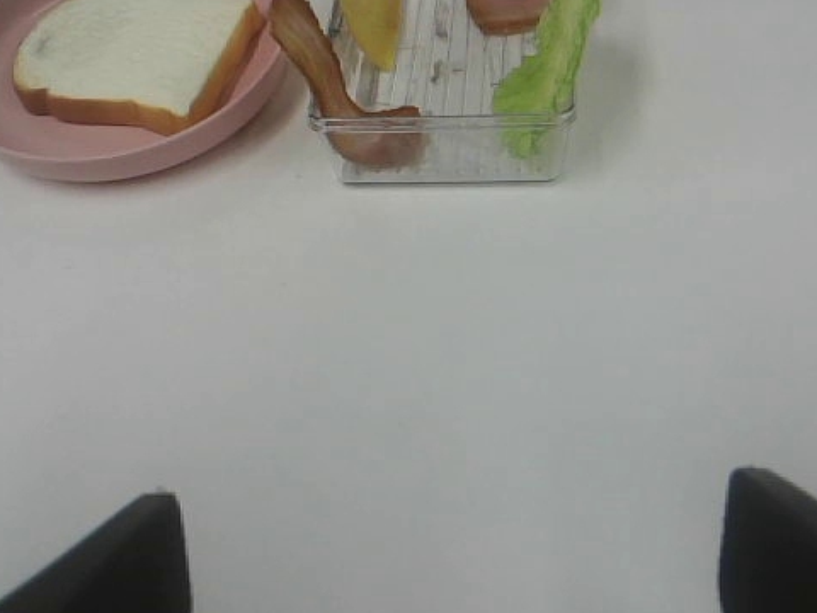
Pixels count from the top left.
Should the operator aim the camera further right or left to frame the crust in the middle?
left
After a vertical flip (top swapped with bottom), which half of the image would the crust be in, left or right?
left
